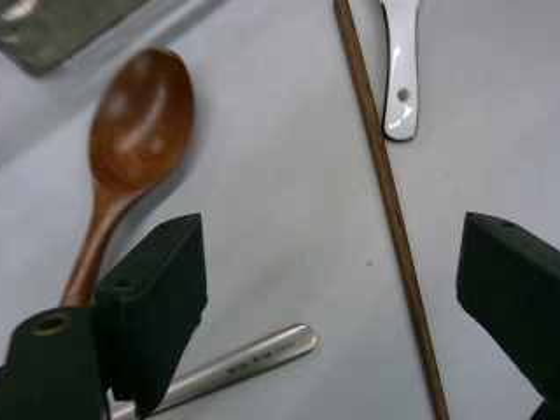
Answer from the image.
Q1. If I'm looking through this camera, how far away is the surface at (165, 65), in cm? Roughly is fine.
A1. about 16 cm

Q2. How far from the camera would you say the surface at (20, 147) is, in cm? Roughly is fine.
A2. about 17 cm

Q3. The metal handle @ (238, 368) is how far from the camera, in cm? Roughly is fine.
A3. about 16 cm

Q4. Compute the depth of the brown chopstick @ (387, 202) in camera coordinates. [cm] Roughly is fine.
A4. about 17 cm

